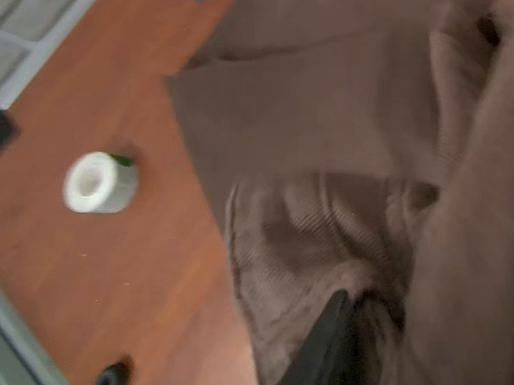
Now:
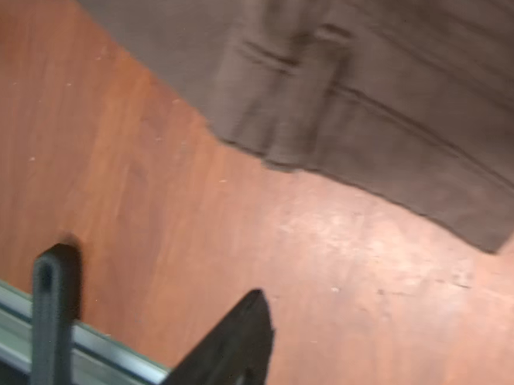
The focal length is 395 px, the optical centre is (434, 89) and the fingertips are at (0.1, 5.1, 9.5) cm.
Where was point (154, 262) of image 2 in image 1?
out of view
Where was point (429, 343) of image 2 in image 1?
out of view
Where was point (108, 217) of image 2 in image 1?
[161, 351]
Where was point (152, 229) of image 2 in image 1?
[189, 374]
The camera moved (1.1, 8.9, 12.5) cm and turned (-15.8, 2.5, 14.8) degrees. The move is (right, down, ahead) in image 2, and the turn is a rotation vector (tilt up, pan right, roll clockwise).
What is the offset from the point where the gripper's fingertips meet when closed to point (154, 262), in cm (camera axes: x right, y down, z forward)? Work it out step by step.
In image 1: out of view, so can't triangulate
Depth by eye ≈ 24.9 cm
Right of the camera ≈ -17.7 cm
Down from the camera ≈ 10.2 cm
Offset = (right, down, depth) - fingertips = (-17.7, 10.2, 24.9) - (0.1, 5.1, 9.5) = (-17.8, 5.1, 15.4) cm
Would the fingertips close on that exact spot? no
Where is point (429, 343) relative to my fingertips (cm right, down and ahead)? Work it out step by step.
In image 1: out of view, so can't triangulate
Depth by eye ≈ 22.1 cm
Right of the camera ≈ -0.3 cm
Down from the camera ≈ 13.3 cm
Offset = (right, down, depth) - fingertips = (-0.3, 13.3, 22.1) - (0.1, 5.1, 9.5) = (-0.4, 8.2, 12.6) cm
Would the fingertips close on that exact spot? no
